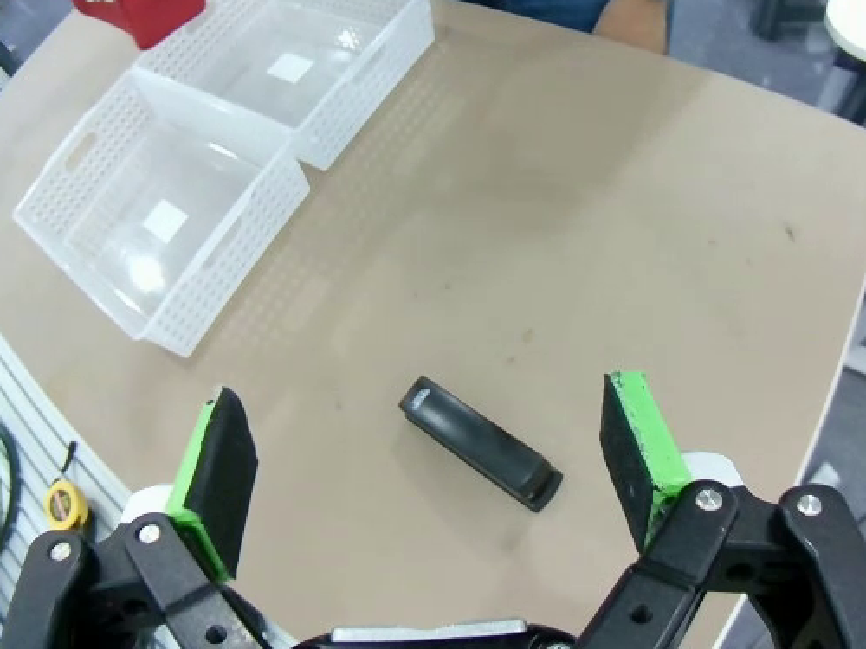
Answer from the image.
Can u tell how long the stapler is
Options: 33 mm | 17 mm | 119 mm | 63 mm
119 mm

